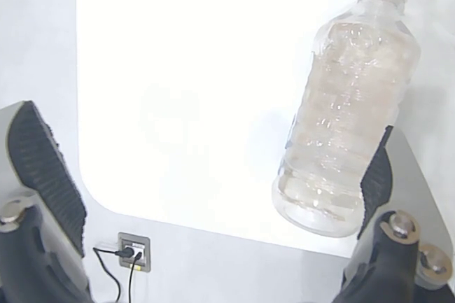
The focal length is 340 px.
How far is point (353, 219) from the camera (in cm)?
21.6
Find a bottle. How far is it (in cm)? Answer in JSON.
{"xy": [364, 52], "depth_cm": 19.9}
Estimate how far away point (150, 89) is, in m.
0.313
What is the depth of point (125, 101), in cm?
32.3
